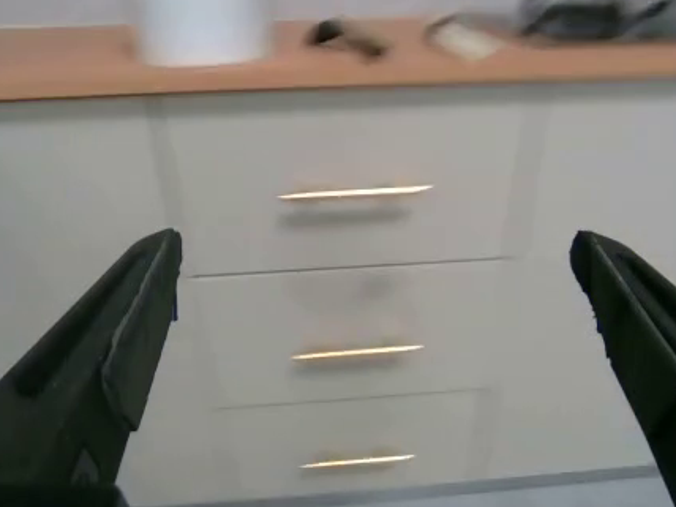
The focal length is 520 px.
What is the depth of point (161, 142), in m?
0.56
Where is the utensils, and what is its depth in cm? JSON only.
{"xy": [348, 37], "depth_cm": 63.8}
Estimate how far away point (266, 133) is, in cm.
56.6
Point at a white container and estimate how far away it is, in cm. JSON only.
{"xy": [199, 13], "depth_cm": 50.9}
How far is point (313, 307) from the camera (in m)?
0.70
